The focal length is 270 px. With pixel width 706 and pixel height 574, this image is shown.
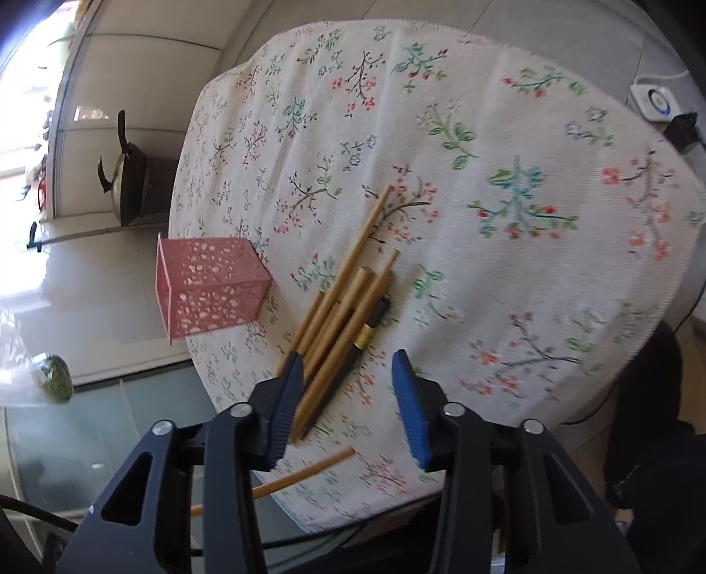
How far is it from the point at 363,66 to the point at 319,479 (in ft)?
1.318

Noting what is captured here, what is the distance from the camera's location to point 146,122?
71.4 cm

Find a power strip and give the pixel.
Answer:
[658,100]

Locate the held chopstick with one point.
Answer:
(305, 475)

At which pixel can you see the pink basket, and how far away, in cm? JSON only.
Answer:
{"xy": [208, 287], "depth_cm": 20.4}

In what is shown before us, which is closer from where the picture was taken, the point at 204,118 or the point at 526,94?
the point at 526,94

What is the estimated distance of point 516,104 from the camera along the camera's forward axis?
0.097 m

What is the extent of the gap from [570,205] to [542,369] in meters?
0.084

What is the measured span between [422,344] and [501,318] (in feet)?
0.169

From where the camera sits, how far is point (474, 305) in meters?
0.135

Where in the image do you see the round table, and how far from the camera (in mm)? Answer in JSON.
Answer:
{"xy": [530, 133], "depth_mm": 98}

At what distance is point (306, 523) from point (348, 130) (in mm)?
502

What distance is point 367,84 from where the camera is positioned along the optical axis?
15.4 cm

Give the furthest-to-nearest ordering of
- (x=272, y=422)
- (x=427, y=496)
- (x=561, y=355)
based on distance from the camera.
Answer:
1. (x=427, y=496)
2. (x=561, y=355)
3. (x=272, y=422)

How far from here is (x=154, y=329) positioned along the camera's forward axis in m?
0.652

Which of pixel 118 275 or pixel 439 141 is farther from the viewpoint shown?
pixel 118 275

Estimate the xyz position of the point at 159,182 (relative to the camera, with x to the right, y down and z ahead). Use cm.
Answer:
(-68.8, -39.9, 75.7)

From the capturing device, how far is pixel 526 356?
0.383ft

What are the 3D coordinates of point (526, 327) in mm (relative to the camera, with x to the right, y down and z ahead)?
(91, 18, 116)

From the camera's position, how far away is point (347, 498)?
0.231 metres

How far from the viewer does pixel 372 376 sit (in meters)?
0.188
